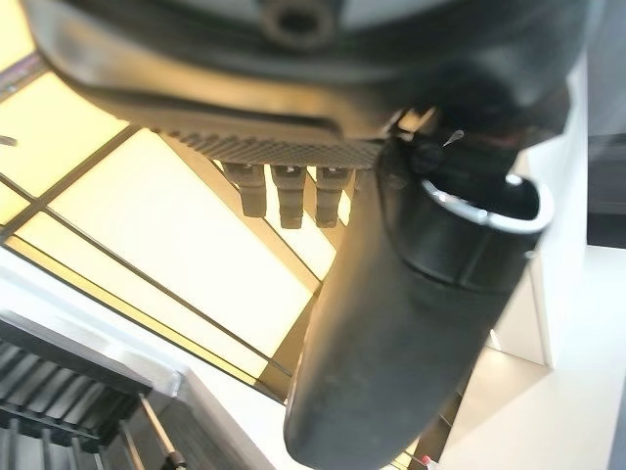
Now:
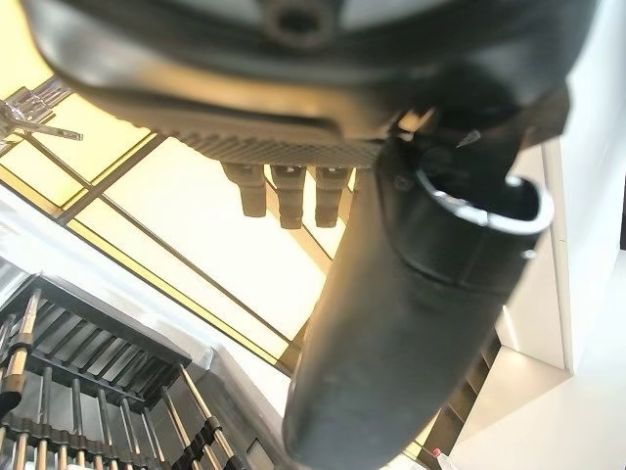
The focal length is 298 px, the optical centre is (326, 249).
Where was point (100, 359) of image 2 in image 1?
[44, 394]
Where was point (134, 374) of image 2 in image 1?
[86, 409]
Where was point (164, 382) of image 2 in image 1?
[122, 415]
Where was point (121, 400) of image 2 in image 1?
[70, 440]
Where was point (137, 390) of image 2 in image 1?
[89, 426]
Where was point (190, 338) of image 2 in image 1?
[152, 363]
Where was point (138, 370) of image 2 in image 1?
[90, 404]
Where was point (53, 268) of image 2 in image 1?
out of view
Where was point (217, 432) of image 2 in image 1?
[179, 468]
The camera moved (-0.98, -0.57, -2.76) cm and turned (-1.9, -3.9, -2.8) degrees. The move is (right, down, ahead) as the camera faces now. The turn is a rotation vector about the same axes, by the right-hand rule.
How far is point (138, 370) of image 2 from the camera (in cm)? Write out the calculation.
Same point in image 1: (90, 404)
Lens distortion: small
Corrected for the turn = (90, 404) rotated by (1.9, 3.9, 2.8) degrees = (118, 374)
Disparity in x = 118 - 138 = -20 px
Pixels from centre = 118 - 326 = -208 px
Depth = (focal length * move right - pixels from centre * move ahead) / disparity = (298 * (-0.98) - (-208) * (-2.76)) / (-20) = (-292.04 - 574.08) / (-20) = -866.12 / (-20) = 43.3 cm
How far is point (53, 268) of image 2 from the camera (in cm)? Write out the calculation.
Same point in image 1: out of view, so can't triangulate
Depth by eye ~ 36.7 cm
